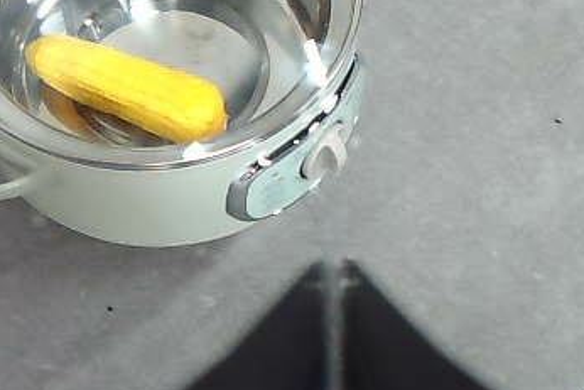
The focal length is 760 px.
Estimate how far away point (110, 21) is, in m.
0.551
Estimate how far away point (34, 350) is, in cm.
47.2
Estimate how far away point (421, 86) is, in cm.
58.2
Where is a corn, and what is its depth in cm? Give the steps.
Position in the image: (127, 88)
Endpoints: (116, 117), (136, 56)
Apparent size = √((136 - 116)² + (117 - 56)²) = 64 px
Physical size ≈ 3.8 cm
Distance from the camera = focal length × physical size / apparent size = 760 × 3.8 / 64 = 45.1 cm
